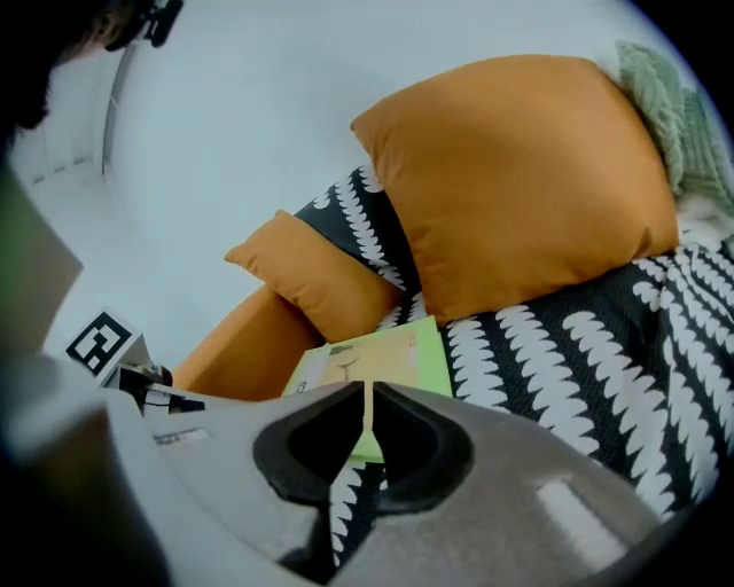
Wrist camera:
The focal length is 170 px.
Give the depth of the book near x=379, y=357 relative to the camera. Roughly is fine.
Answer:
About 21 cm.
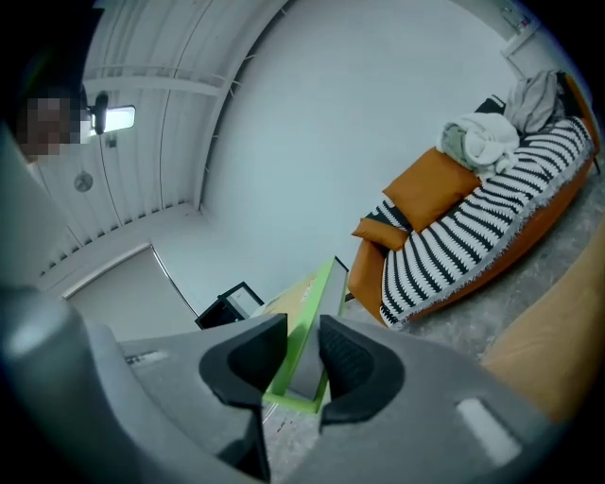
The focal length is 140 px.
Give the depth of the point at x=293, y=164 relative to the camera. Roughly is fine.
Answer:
About 122 cm.
